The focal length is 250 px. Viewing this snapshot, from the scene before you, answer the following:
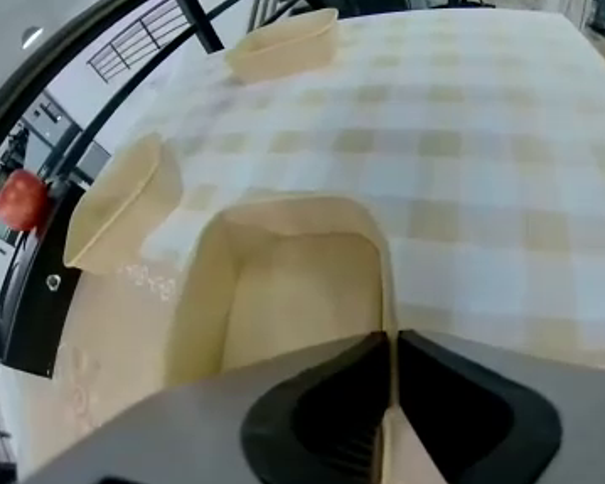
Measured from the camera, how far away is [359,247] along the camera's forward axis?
0.160 m

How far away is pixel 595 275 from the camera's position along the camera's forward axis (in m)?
0.085

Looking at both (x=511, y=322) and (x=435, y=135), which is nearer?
(x=511, y=322)

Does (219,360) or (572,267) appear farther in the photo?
(219,360)

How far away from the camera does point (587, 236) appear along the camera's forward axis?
94mm

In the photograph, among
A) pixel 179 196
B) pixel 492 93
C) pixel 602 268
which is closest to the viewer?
pixel 602 268

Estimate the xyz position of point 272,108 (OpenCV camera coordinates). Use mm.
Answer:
(-42, -154, 284)

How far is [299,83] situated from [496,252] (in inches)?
11.59

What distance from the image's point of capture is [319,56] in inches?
11.13

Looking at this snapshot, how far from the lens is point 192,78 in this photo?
18.61 inches

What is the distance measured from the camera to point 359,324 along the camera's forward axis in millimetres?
148

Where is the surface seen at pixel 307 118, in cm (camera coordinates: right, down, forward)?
(0.0, -12.5, 24.7)

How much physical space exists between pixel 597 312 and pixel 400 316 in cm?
11.7

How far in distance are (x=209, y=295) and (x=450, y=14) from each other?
47.5cm

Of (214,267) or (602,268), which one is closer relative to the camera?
(602,268)

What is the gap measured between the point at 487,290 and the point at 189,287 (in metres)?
0.186

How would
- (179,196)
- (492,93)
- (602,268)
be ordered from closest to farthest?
(602,268), (492,93), (179,196)

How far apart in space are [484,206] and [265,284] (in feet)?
0.515

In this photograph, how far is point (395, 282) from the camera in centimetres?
14.5

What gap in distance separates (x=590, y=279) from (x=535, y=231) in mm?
46

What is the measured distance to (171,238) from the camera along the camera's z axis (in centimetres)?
25.4

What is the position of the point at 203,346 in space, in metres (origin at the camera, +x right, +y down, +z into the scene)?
(-0.070, 0.071, 0.178)

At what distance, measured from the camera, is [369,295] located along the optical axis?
150 millimetres
